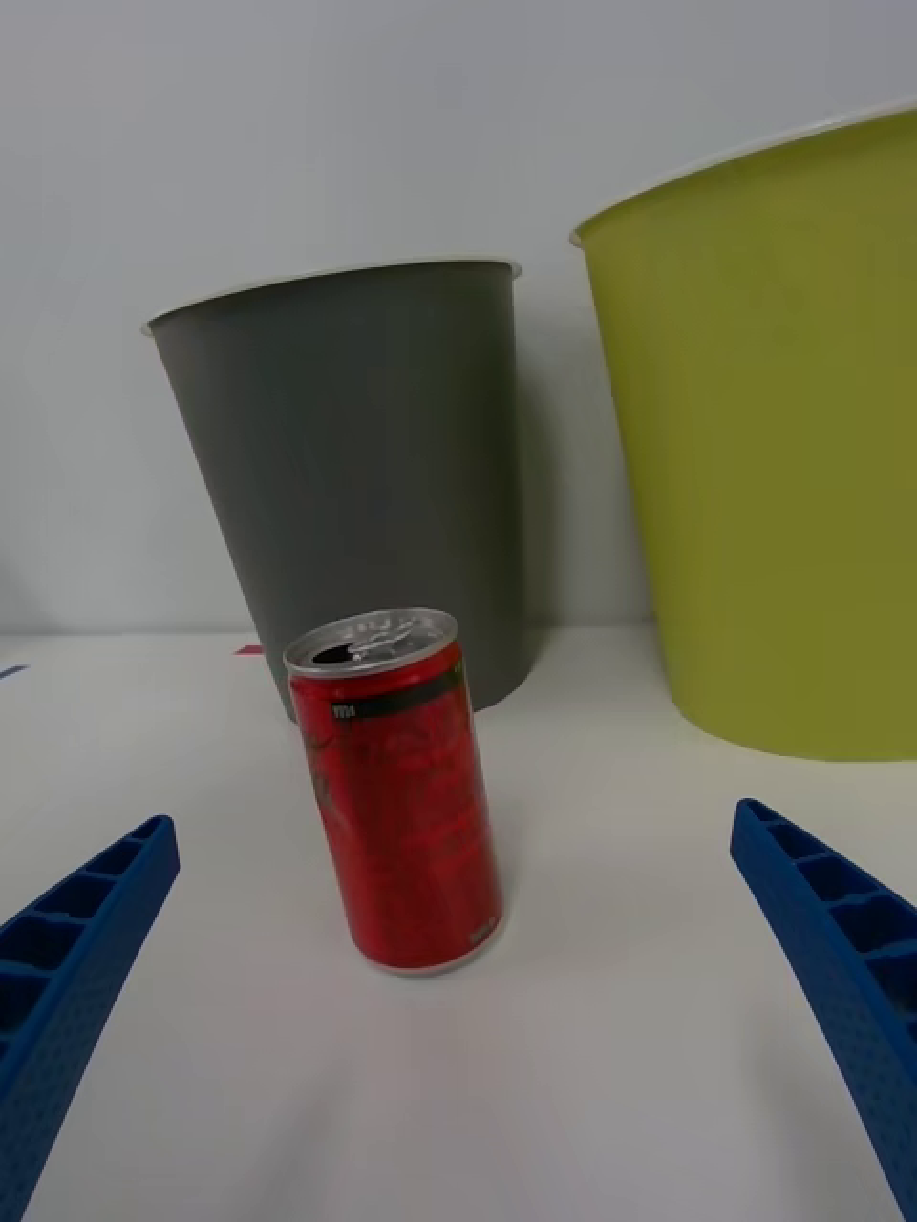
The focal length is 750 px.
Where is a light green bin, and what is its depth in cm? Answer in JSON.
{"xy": [774, 442], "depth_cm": 27.0}
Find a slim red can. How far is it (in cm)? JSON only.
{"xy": [402, 787], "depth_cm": 20.9}
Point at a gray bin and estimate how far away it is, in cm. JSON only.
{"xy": [352, 468], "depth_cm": 35.3}
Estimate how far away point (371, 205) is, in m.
0.479
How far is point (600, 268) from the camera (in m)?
0.308
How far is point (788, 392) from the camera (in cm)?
26.1
